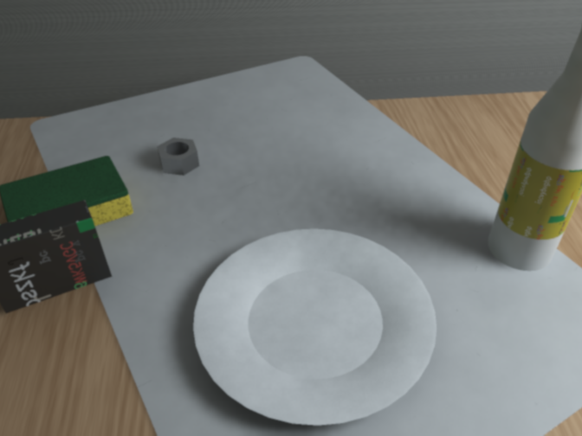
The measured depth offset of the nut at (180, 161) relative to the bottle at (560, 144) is 18 cm.
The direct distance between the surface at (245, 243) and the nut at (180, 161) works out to 13 cm.
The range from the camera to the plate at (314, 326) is 44 cm.
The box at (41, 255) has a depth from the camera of 44 cm.
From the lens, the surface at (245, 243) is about 51 cm away.
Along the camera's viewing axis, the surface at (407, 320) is 43 cm out.
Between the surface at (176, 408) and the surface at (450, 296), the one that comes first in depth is the surface at (176, 408).
